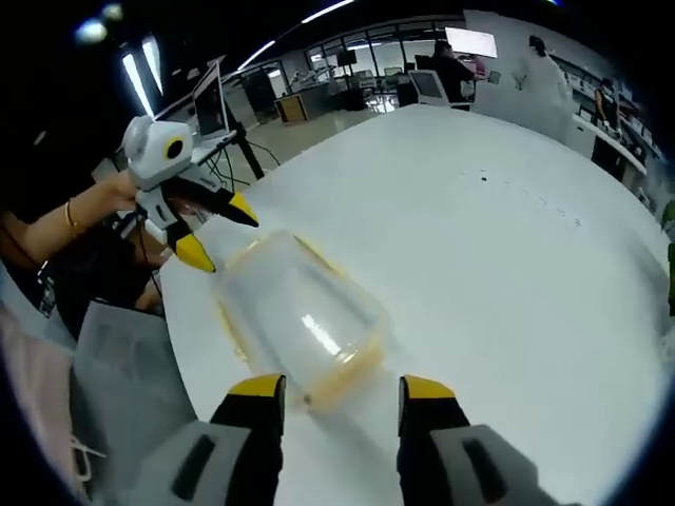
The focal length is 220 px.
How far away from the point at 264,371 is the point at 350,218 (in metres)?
0.25

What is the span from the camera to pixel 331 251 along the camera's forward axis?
0.995 ft

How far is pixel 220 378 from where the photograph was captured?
221mm

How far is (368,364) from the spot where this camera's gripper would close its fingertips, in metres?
0.08

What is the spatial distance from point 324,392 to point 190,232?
0.687ft

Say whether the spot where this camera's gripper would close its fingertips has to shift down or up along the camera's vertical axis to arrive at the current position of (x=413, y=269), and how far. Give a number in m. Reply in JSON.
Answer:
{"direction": "up", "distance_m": 0.054}

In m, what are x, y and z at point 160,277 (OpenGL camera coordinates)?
(-0.432, -0.022, -0.409)

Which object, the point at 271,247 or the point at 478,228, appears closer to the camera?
the point at 478,228

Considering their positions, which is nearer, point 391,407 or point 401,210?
point 391,407

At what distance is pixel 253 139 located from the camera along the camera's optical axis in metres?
3.96

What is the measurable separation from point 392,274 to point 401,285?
0.059 feet

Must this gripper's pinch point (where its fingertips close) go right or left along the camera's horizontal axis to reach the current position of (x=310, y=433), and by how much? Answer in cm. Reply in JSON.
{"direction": "left", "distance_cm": 3.8}

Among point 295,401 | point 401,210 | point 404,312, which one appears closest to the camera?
point 295,401

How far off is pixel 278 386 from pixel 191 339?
269 mm

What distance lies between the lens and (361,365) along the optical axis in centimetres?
19.9

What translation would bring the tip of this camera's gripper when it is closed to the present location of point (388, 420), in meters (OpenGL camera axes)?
(0.032, -0.079, -0.032)

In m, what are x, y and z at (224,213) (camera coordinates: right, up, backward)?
(-0.141, 0.068, -0.239)

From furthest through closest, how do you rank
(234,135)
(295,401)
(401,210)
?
(234,135)
(401,210)
(295,401)

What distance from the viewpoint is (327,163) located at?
0.49 metres

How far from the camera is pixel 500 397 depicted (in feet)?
0.45

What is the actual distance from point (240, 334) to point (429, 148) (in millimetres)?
535

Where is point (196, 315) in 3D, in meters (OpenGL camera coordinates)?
(-0.229, -0.076, -0.298)

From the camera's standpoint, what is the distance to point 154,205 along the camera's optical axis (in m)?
0.17

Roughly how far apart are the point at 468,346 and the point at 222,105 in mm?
726

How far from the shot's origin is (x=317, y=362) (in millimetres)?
212

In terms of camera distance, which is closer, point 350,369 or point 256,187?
point 350,369

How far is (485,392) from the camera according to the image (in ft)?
0.48
